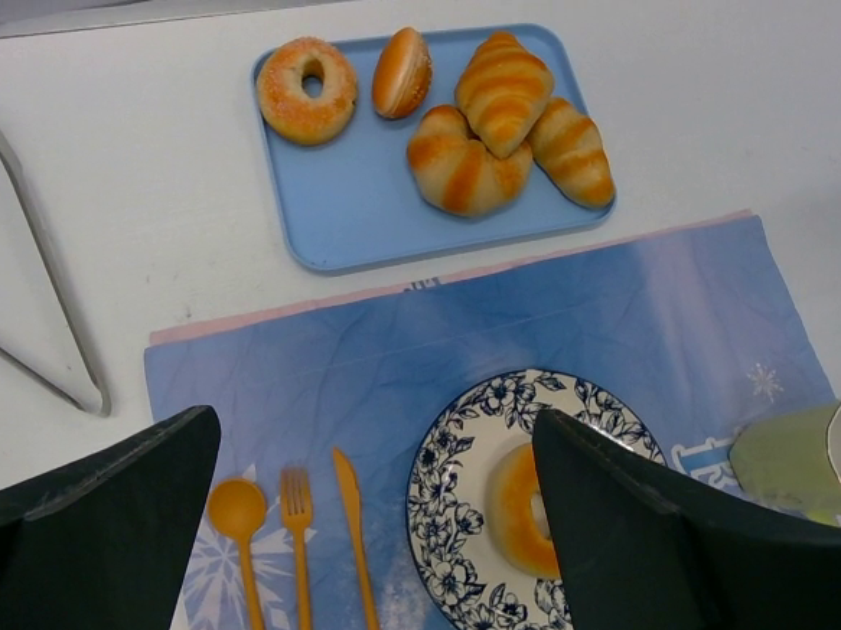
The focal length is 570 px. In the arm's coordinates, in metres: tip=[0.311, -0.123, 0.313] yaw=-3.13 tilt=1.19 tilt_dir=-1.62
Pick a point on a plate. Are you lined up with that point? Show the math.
Plate: at (509, 611)
Spot straight below the gripper: (330, 490)
Error right in the image ≈ 0.135 m
Error up in the image ≈ -0.086 m
Image right, in the arm's axes = (cos(yaw), sin(yaw)) = (cos(-3.13), sin(-3.13)) = (-1.000, -0.012)
Image up, in the arm's axes = (-sin(yaw), cos(yaw)) = (0.012, -1.000)
Move = error right × image right + error up × image up = 0.135 × (-1.000, -0.012) + (-0.086) × (0.012, -1.000) = (-0.136, 0.084) m
Goal = tip + move = (0.311, -0.123) + (-0.136, 0.084) = (0.175, -0.039) m
Distance to move = √((-0.136)² + 0.084²) = 0.160 m
Lined up (within 0.02 m)? 0.160 ≥ 0.02, so no
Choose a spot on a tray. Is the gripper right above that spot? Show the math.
Tray: at (352, 209)
Spot straight below the gripper: (330, 490)
Error right in the image ≈ 0.009 m
Error up in the image ≈ 0.236 m
Image right, in the arm's axes = (cos(yaw), sin(yaw)) = (cos(-3.13), sin(-3.13)) = (-1.000, -0.012)
Image up, in the arm's axes = (-sin(yaw), cos(yaw)) = (0.012, -1.000)
Move = error right × image right + error up × image up = 0.009 × (-1.000, -0.012) + 0.236 × (0.012, -1.000) = (-0.006, -0.236) m
Goal = tip + move = (0.311, -0.123) + (-0.006, -0.236) = (0.305, -0.359) m
Distance to move = √((-0.006)² + (-0.236)²) = 0.236 m
Lined up (within 0.02 m)? 0.236 ≥ 0.02, so no
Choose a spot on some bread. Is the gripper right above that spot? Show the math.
Bread: at (507, 85)
Spot straight below the gripper: (330, 490)
Error right in the image ≈ 0.126 m
Error up in the image ≈ 0.320 m
Image right, in the arm's axes = (cos(yaw), sin(yaw)) = (cos(-3.13), sin(-3.13)) = (-1.000, -0.012)
Image up, in the arm's axes = (-sin(yaw), cos(yaw)) = (0.012, -1.000)
Move = error right × image right + error up × image up = 0.126 × (-1.000, -0.012) + 0.320 × (0.012, -1.000) = (-0.122, -0.322) m
Goal = tip + move = (0.311, -0.123) + (-0.122, -0.322) = (0.189, -0.445) m
Distance to move = √((-0.122)² + (-0.322)²) = 0.344 m
Lined up (within 0.02 m)? 0.344 ≥ 0.02, so no
